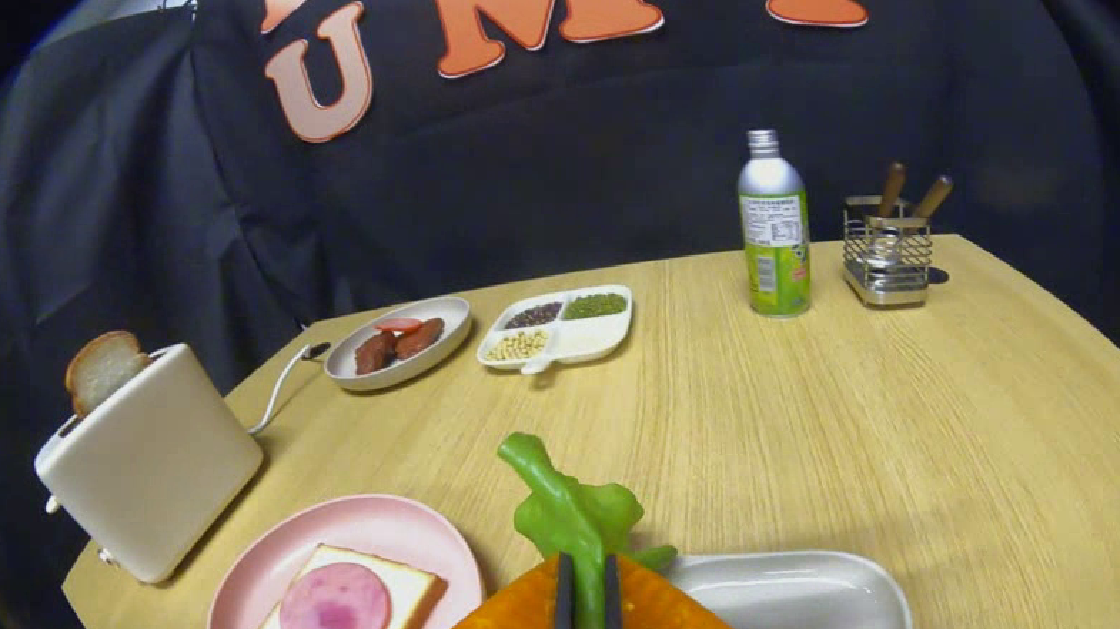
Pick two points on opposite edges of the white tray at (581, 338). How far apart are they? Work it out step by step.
Actual span ~ 16.5 cm
Edges: (478, 348), (632, 311)
Span in pixels = sqrt((632 - 478)**2 + (348 - 311)**2) = 158 px
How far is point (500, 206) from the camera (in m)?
0.725
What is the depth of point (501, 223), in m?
0.746
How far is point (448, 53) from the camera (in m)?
0.558
